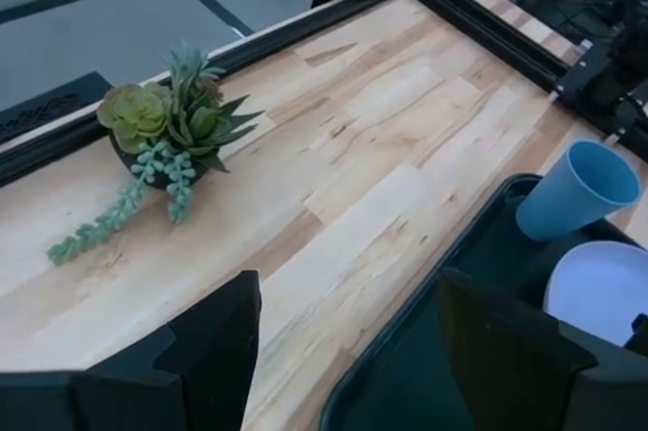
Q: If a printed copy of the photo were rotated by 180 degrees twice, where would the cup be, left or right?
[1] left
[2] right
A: [2]
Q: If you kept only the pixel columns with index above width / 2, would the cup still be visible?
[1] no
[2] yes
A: [2]
